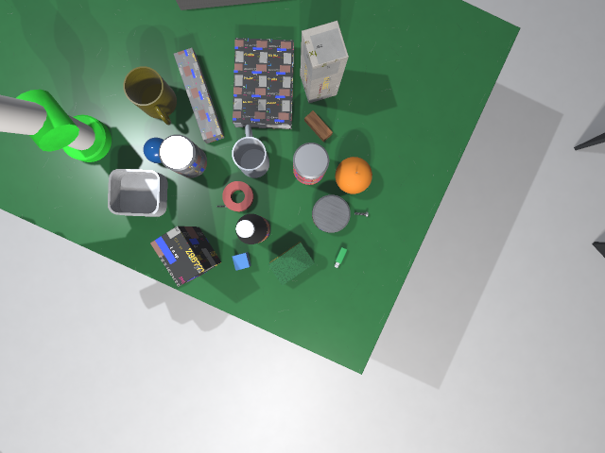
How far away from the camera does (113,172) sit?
0.816m

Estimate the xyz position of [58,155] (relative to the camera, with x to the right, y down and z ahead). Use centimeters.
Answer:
(-55.7, -16.3, 86.4)

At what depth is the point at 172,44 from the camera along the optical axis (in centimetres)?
87.2

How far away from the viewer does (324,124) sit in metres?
0.855

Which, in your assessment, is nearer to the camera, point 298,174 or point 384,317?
point 298,174

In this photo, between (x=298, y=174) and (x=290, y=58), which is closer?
(x=298, y=174)

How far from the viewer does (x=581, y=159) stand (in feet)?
4.958

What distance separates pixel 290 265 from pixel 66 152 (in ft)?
1.808

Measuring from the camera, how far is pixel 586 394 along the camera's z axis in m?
1.501

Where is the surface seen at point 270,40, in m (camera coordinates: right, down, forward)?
(-0.071, -0.417, 0.845)

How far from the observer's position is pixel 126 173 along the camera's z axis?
848mm

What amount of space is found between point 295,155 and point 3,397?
1.549 meters

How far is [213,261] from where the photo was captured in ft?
2.617

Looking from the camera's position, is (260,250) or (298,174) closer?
(298,174)

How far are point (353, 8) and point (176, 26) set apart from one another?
0.412 meters

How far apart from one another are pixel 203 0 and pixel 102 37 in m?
0.249

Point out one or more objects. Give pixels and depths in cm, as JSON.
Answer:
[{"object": "can", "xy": [182, 156], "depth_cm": 76.1}, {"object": "ball", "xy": [152, 149], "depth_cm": 81.3}, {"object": "sponge", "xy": [291, 263], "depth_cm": 83.3}]

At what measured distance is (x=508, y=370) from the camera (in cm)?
149.6
